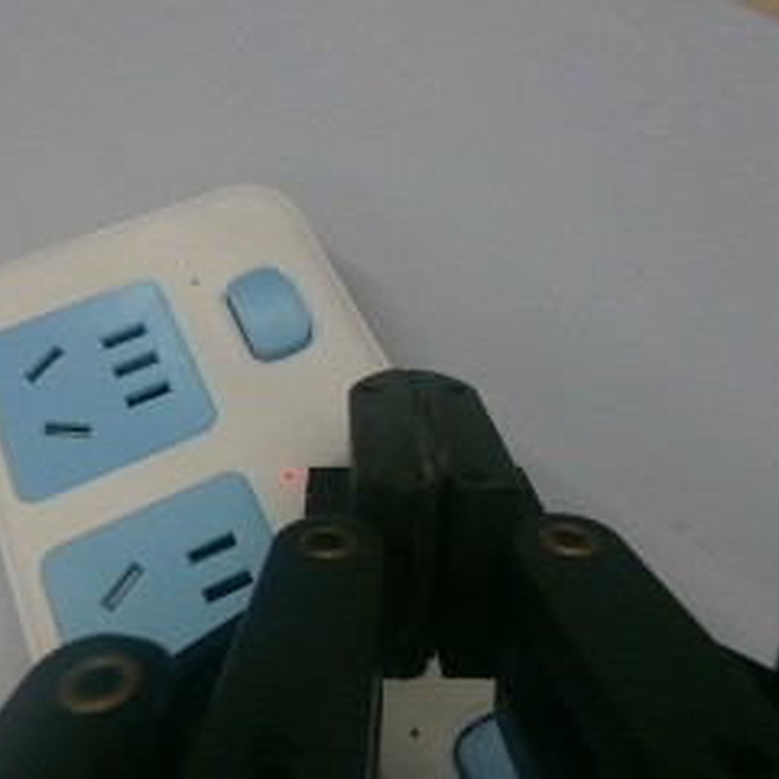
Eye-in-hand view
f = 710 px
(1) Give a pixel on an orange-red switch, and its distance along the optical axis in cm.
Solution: I can't spot any orange-red switch.
(2) blue sockets visible? Write 1 for yes and 0 for no.
Solution: 1
